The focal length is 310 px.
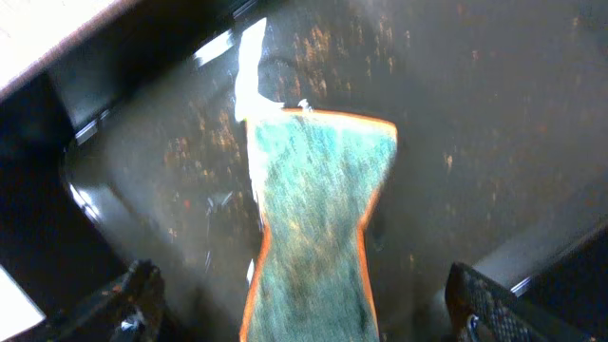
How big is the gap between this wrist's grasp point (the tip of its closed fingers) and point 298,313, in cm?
2.1

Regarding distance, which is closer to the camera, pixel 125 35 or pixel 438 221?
pixel 125 35

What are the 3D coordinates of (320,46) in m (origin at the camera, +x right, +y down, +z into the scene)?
(0.007, -0.054, 0.133)

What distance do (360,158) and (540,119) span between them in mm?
94

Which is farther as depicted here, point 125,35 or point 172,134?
point 172,134

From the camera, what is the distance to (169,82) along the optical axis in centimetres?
13.2

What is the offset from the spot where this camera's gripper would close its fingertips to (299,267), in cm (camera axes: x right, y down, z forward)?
(-0.1, 0.0, 1.2)

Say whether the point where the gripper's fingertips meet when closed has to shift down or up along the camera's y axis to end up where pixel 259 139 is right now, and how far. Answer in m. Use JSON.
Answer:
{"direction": "up", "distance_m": 0.045}

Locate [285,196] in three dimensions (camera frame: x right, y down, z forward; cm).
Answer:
(-0.7, 0.8, 10.7)

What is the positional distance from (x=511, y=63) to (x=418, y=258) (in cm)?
9.6

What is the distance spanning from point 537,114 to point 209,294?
0.549ft

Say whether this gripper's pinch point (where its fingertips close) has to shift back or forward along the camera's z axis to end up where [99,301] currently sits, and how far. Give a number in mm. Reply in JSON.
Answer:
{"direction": "back", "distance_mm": 26}

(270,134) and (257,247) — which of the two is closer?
(270,134)

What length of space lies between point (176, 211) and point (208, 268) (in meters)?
0.029

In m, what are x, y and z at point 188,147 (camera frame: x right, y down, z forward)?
(-0.050, -0.011, 0.134)

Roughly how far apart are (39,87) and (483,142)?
171mm

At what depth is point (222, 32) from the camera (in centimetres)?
13.1

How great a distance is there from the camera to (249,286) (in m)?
0.139

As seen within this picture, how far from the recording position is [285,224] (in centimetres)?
10.7

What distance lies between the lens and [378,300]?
14.0 cm

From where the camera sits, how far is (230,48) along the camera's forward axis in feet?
0.432

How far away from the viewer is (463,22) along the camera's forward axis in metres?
0.133

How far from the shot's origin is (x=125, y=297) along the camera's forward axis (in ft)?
0.253

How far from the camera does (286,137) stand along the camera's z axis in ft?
0.347

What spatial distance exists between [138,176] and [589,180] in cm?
20.2
